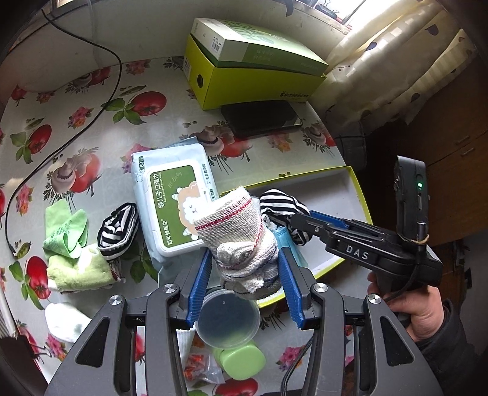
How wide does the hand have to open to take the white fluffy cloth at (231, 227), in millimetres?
40 millimetres

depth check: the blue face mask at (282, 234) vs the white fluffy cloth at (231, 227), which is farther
The blue face mask

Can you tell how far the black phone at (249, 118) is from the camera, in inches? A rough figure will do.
12 inches

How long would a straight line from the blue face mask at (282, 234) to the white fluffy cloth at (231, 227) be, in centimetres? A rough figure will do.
14 centimetres

